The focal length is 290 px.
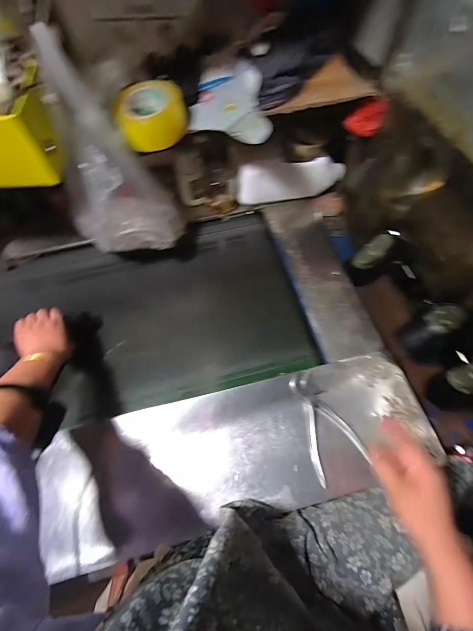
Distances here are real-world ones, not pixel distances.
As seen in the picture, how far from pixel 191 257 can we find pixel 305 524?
2.097 feet

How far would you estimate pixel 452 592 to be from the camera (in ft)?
0.99

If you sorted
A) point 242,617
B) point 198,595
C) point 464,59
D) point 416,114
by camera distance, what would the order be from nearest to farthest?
point 198,595 < point 242,617 < point 464,59 < point 416,114

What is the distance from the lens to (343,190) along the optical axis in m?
0.81

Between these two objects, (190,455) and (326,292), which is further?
(326,292)

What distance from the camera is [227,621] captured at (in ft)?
0.80

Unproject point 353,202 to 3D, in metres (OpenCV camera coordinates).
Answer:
(0.312, -0.301, 0.778)

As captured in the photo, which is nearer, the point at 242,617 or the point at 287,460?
the point at 242,617

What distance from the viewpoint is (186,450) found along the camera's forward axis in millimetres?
529

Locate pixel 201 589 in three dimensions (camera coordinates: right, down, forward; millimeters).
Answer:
(-27, 213, 228)

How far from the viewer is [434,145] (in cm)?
51.8

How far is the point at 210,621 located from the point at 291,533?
9.07 inches

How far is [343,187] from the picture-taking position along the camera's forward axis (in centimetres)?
80.1

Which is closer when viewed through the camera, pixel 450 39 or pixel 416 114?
pixel 450 39

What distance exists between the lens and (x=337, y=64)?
0.62 m

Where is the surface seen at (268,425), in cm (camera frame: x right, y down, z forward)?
(6.0, 20.8, 55.2)

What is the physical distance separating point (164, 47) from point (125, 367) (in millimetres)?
708

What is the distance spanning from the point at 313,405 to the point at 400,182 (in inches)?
19.56

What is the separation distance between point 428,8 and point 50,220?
3.093ft

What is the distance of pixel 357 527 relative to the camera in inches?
17.30

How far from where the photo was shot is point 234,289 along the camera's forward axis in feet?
2.79

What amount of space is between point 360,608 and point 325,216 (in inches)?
33.39

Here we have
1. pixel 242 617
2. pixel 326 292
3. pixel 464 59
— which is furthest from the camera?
pixel 326 292
